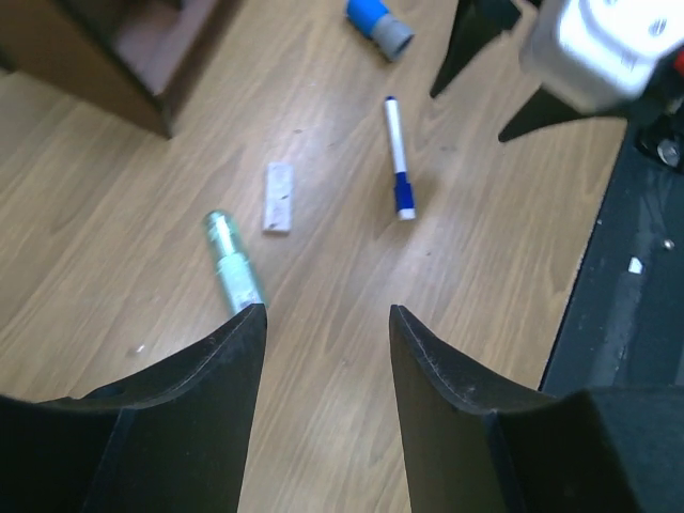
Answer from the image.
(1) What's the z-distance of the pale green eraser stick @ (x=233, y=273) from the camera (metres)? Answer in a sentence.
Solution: Seen from the camera, the pale green eraser stick @ (x=233, y=273) lies at a depth of 0.30 metres.
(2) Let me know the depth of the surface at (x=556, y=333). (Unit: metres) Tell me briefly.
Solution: The surface at (x=556, y=333) is at a depth of 0.37 metres.
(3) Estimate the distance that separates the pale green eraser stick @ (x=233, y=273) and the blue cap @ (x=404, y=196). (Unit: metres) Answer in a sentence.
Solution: The pale green eraser stick @ (x=233, y=273) and the blue cap @ (x=404, y=196) sit about 0.15 metres from each other.
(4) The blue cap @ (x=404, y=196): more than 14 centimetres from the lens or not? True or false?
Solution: True.
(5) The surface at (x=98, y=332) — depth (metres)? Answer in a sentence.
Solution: In camera coordinates, the surface at (x=98, y=332) has a depth of 0.29 metres.
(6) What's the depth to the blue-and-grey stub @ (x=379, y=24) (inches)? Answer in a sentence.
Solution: The distance between the lens and the blue-and-grey stub @ (x=379, y=24) is 14 inches.
